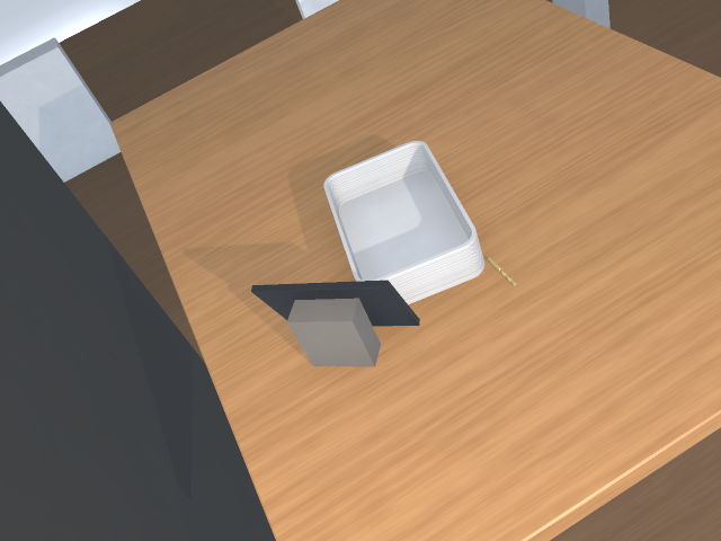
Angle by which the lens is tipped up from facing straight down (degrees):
47
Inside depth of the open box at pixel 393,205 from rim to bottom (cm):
5.0
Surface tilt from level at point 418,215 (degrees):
0
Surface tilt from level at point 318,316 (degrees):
2
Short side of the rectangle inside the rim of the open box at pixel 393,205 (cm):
14.3
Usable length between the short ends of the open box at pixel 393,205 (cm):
22.5
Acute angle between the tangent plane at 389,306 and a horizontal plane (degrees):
72
